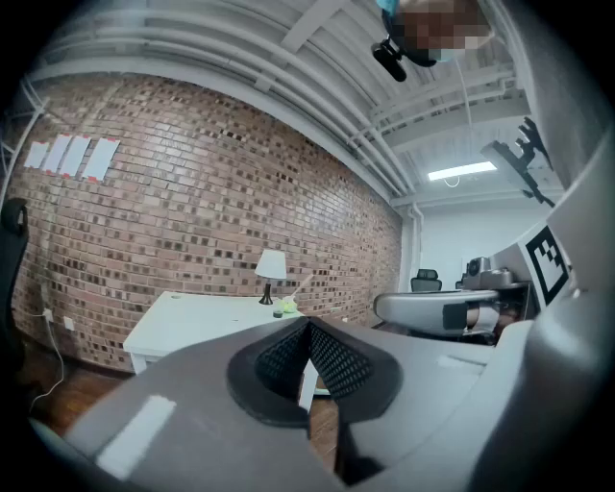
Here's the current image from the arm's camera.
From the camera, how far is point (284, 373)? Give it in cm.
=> about 7.1 centimetres
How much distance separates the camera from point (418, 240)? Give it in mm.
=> about 2601 millimetres
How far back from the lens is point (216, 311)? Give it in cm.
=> about 63.0 centimetres
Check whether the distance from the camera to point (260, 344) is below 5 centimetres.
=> no
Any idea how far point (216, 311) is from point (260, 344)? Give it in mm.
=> about 767 millimetres
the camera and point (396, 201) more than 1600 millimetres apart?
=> yes
